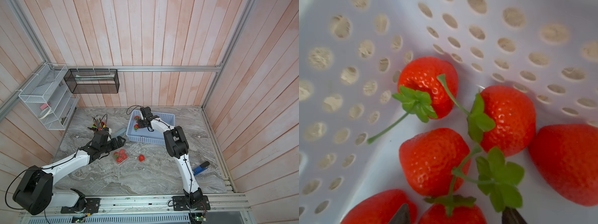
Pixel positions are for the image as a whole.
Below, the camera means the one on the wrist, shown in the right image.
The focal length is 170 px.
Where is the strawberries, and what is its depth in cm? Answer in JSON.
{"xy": [434, 161], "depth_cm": 8.7}
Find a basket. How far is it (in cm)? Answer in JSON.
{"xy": [303, 53], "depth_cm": 6.4}
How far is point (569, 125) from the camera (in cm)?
9.7
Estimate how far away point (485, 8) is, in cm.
7.1
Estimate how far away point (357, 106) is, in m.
0.094
